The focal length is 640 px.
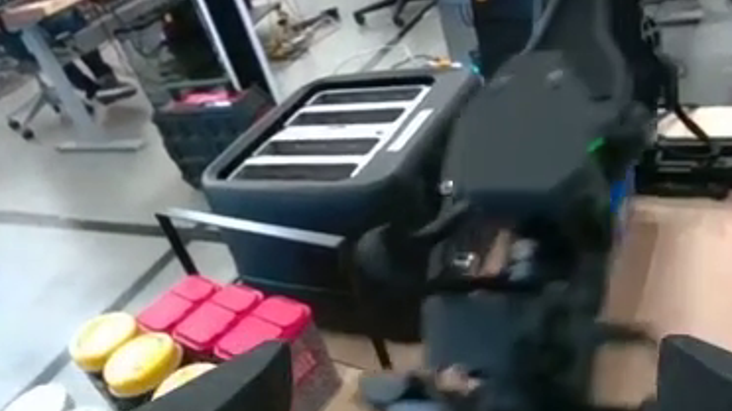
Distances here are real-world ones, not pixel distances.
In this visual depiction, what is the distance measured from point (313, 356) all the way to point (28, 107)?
503.9 cm

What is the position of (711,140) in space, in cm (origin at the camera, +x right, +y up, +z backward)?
(38.5, 7.3, -69.0)

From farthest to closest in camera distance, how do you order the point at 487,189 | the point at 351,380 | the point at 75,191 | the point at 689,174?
the point at 75,191, the point at 689,174, the point at 351,380, the point at 487,189

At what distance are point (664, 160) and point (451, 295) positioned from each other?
50.4cm

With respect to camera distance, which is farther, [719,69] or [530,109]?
[719,69]

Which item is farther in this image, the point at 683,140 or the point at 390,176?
the point at 683,140

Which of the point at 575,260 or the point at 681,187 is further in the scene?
the point at 681,187

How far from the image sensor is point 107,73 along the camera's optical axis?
4.308 meters

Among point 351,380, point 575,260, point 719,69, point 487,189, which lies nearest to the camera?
point 487,189

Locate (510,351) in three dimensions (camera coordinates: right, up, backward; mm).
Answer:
(63, -63, -270)

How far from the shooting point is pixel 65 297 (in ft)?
8.330

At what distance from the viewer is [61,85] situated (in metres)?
3.911

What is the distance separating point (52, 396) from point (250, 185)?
0.226m

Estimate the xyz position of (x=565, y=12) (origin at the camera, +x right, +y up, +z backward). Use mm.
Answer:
(114, 109, -363)

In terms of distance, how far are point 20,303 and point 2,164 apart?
72.32 inches

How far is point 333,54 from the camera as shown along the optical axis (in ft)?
13.521

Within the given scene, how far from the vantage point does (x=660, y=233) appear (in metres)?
0.621

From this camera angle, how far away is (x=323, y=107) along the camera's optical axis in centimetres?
70.0

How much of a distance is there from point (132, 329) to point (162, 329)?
3.8 centimetres

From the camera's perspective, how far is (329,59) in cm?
406.6

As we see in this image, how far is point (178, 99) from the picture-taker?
305.6cm

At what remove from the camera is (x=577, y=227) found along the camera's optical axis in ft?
0.955

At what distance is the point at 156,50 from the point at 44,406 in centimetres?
395.7
